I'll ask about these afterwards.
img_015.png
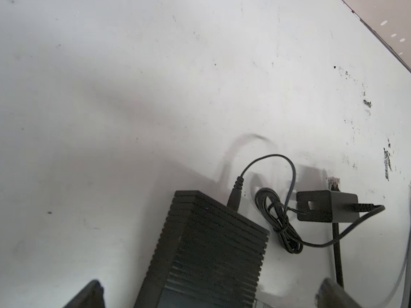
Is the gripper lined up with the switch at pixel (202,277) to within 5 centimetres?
yes
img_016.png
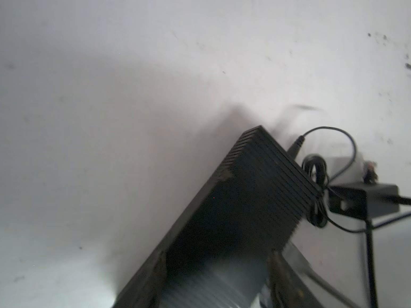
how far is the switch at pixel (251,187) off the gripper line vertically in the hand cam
Offset is 1.7 centimetres up.
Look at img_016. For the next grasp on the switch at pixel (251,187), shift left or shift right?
Right.
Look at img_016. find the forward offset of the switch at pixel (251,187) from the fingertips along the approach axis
I'd say 3.5 centimetres.
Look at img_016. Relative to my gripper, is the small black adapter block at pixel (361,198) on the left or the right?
My answer: right.
